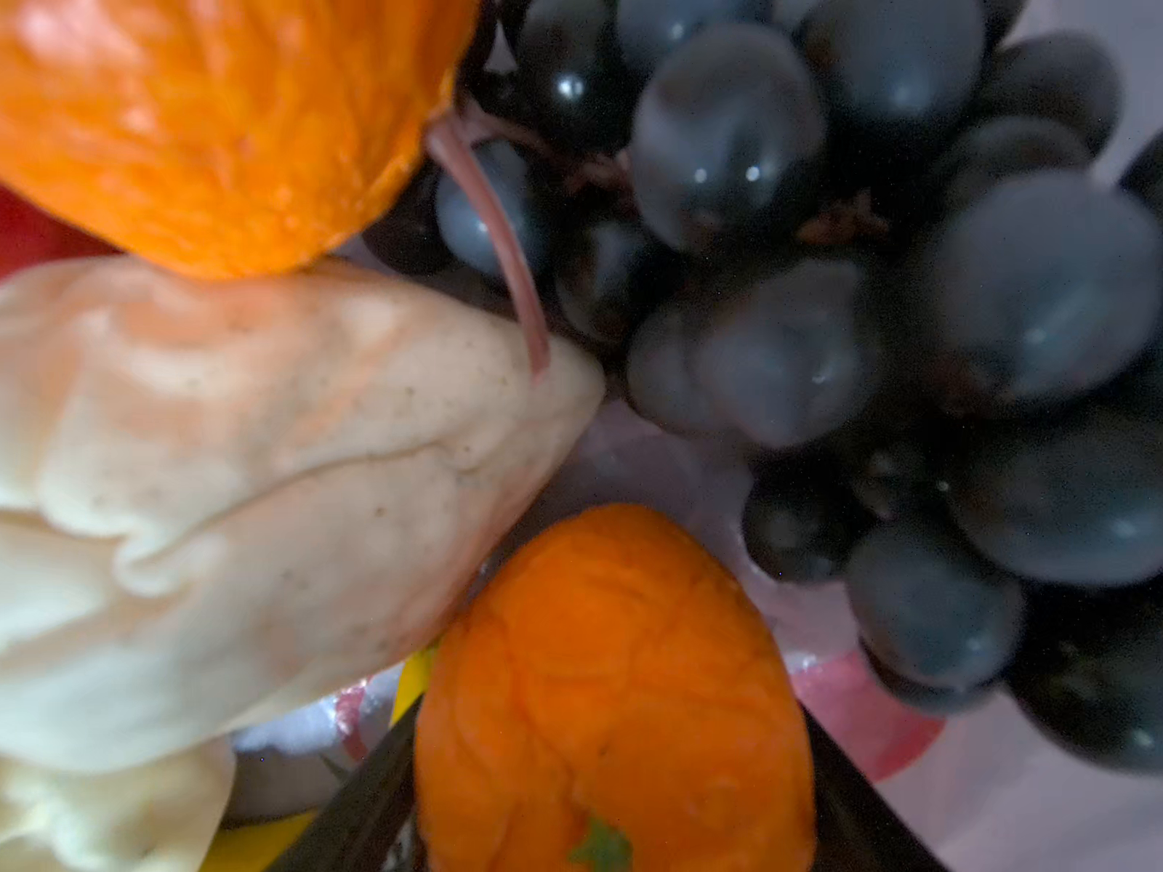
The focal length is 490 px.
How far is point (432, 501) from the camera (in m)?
0.063
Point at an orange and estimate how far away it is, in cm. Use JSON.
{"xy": [611, 731], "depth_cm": 6.3}
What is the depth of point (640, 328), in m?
0.067
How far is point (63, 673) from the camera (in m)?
0.048
